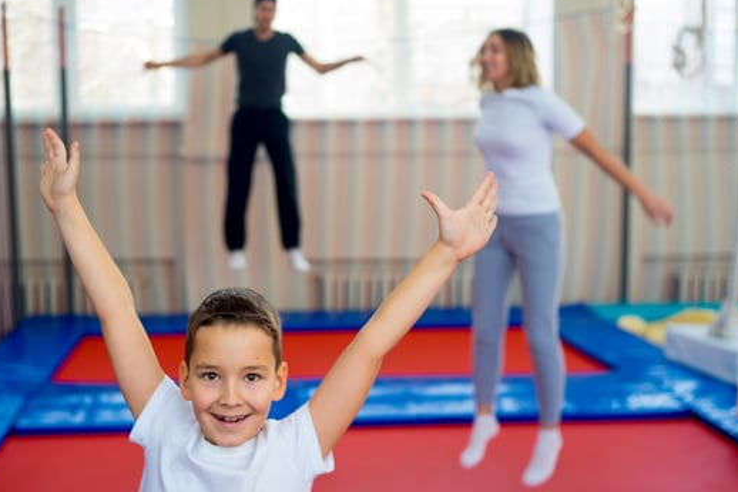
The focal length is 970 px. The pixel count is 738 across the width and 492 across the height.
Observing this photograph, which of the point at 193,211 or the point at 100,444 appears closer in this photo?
the point at 100,444

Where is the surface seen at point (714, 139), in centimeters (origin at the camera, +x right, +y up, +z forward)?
(194, 60, 556)

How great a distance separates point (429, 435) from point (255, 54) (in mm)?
2148

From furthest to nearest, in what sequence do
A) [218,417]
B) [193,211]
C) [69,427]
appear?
[193,211], [69,427], [218,417]

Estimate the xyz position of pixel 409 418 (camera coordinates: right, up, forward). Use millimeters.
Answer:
(136, -580, 3244)

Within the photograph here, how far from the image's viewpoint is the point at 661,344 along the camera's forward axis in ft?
14.6

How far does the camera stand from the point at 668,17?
18.4 ft

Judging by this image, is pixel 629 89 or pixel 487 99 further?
pixel 629 89

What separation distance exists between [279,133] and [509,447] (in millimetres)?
2097

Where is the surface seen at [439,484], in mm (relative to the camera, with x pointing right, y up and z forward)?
(196, -662, 2679)

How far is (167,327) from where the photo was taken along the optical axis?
493 cm

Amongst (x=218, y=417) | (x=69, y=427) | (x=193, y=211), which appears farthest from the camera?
(x=193, y=211)

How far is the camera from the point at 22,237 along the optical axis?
5230mm

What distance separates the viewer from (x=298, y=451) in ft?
3.55

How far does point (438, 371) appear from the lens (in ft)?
13.4

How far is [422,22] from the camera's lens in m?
5.57

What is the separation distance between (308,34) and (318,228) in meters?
1.09

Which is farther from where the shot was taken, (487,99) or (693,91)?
(693,91)

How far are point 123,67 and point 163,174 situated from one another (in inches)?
24.1

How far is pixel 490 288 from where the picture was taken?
2.62 m

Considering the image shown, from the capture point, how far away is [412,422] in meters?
3.24

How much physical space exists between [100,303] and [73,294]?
438cm

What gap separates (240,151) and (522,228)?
2302 mm
